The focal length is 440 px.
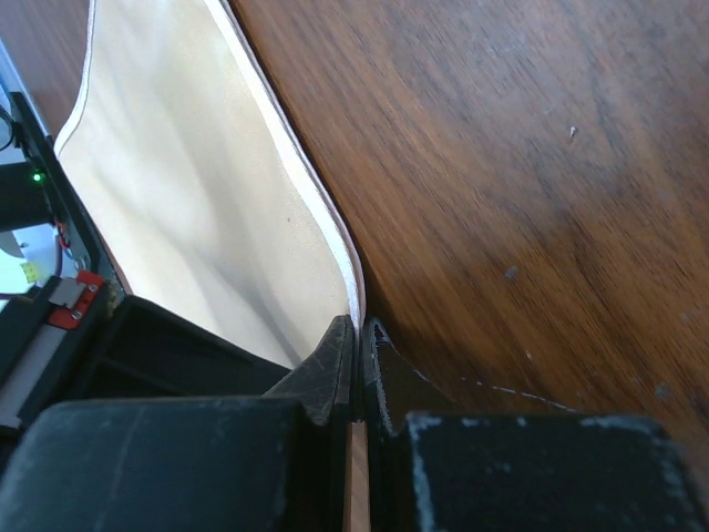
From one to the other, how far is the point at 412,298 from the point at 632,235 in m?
0.064

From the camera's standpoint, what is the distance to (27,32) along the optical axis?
35.3 centimetres

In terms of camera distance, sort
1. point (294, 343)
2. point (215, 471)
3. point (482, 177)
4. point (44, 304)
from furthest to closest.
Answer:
point (294, 343) > point (44, 304) > point (482, 177) > point (215, 471)

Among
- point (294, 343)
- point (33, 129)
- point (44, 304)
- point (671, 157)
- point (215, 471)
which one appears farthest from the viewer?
point (33, 129)

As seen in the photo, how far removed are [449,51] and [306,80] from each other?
5.4 centimetres

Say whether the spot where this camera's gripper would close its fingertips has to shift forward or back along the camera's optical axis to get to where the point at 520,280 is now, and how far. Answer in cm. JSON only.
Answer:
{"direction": "back", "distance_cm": 4.3}

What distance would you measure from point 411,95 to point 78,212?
0.414 meters

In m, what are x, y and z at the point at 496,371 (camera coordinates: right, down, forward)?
(0.037, 0.027, 0.121)

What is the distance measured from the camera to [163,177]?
9.46 inches

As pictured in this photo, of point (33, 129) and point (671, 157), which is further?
point (33, 129)

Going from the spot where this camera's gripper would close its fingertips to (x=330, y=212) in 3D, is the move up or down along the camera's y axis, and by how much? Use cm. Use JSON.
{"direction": "up", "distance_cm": 3.8}

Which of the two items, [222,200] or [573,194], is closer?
[573,194]

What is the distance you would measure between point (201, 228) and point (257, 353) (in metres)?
0.070

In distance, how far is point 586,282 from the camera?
0.095 meters

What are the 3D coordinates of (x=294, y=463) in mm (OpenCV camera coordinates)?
(-6, 17, 38)

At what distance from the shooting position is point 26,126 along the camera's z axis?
1.399 feet

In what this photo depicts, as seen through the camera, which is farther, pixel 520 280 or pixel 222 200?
pixel 222 200

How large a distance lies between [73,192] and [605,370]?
463mm

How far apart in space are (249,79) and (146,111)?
108 mm

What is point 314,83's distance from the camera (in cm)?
13.6

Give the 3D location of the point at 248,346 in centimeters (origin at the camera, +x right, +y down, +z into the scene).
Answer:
(-5.9, 3.8, 22.5)

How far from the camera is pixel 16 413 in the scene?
0.379ft

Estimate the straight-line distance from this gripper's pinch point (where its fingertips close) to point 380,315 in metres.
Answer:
0.008

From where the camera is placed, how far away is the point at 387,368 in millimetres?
97

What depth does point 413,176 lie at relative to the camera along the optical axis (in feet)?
0.392

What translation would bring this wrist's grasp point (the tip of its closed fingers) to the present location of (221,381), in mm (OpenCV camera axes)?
(-52, 23, 13)

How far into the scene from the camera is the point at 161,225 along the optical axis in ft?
0.865
